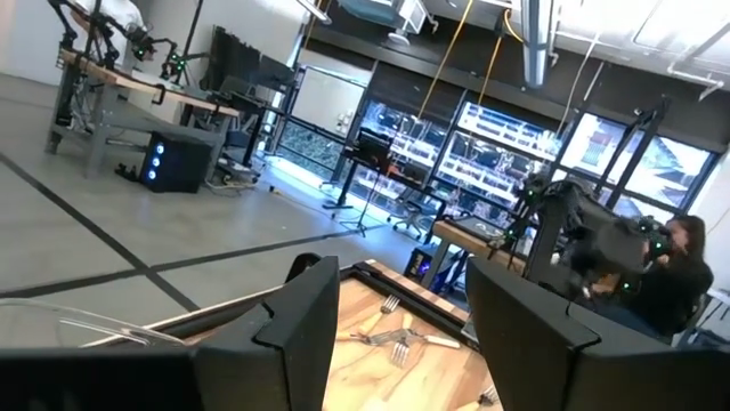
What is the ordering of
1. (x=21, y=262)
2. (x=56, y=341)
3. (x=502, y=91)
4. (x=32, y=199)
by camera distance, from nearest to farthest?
(x=56, y=341) → (x=21, y=262) → (x=32, y=199) → (x=502, y=91)

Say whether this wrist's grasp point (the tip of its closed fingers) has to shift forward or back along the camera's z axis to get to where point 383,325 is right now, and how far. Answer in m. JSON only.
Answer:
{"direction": "forward", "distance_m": 0.621}

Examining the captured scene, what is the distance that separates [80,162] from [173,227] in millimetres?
1257

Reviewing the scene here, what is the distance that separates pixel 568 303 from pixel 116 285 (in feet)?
7.191

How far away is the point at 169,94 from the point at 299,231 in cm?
159.3

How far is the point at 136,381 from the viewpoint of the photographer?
36mm

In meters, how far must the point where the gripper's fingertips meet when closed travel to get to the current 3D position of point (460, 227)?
2.190

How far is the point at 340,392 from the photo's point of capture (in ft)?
1.641

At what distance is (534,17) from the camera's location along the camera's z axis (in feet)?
10.422

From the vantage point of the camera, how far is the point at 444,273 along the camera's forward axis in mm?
2704

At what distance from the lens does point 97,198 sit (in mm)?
2630

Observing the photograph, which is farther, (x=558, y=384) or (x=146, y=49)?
(x=146, y=49)

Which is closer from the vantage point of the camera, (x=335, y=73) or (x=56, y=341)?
(x=56, y=341)

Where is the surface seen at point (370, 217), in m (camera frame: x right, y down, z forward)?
(0.017, 0.105, 4.827)

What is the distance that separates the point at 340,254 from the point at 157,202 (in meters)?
1.579

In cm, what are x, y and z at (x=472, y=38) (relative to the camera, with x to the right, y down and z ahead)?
(132.9, -218.7, 469.8)

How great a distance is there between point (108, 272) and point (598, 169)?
4.547m

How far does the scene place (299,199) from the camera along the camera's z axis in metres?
4.623

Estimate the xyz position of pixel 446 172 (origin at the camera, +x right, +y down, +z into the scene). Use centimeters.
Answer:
(97.1, -45.5, 462.4)

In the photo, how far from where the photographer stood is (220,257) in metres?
2.491

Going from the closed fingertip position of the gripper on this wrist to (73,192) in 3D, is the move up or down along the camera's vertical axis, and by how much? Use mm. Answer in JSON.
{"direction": "up", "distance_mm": 138}

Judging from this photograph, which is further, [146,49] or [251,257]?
[146,49]

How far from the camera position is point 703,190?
12.436 ft

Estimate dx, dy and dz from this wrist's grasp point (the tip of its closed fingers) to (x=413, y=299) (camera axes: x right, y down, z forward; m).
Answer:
(0.096, 0.195, 0.768)

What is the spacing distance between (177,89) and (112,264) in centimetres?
176.7

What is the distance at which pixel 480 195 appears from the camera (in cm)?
445.8

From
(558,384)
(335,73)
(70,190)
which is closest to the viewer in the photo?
(558,384)
